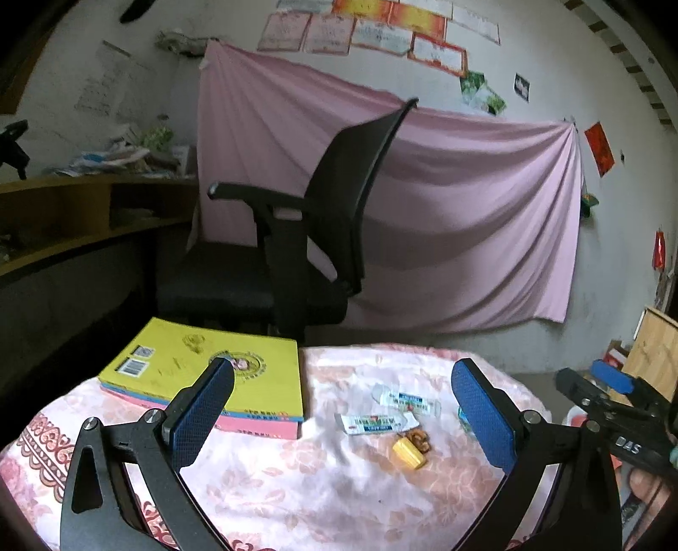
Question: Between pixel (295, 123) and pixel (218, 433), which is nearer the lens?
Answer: pixel (218, 433)

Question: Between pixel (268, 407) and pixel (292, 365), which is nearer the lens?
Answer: pixel (268, 407)

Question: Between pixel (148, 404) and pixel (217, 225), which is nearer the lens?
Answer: pixel (148, 404)

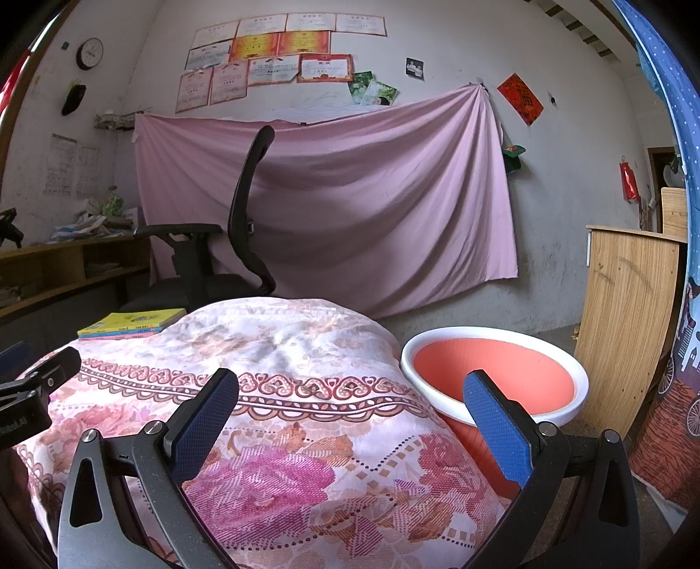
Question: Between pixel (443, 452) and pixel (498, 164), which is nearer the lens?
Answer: pixel (443, 452)

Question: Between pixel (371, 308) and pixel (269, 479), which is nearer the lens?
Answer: pixel (269, 479)

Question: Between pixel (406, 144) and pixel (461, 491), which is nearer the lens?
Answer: pixel (461, 491)

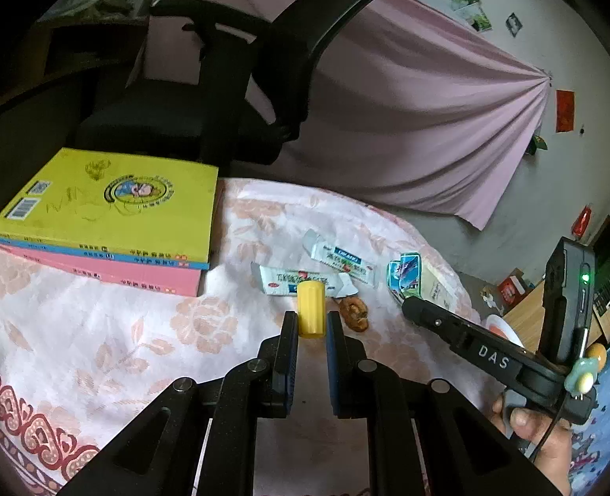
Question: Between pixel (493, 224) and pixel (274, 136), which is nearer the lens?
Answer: pixel (274, 136)

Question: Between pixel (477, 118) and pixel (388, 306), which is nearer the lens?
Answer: pixel (388, 306)

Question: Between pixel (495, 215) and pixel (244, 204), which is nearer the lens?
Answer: pixel (244, 204)

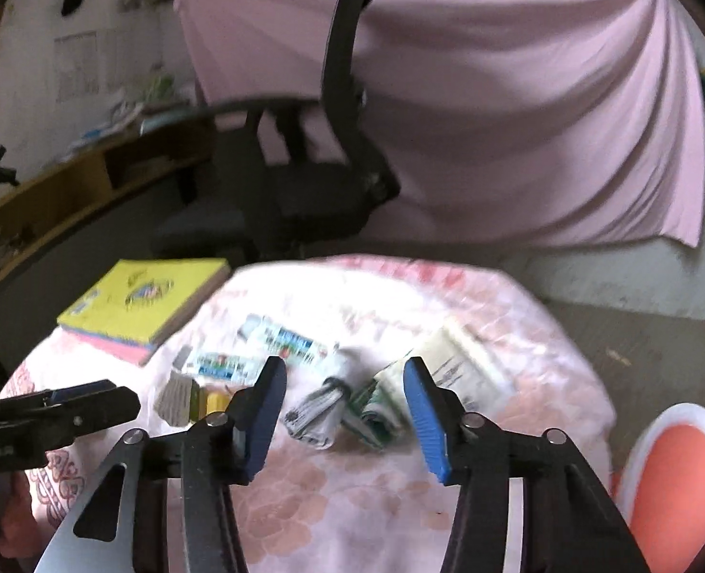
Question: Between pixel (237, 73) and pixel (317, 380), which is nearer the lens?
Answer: pixel (317, 380)

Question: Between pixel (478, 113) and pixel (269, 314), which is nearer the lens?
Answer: pixel (269, 314)

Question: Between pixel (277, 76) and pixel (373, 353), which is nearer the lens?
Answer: pixel (373, 353)

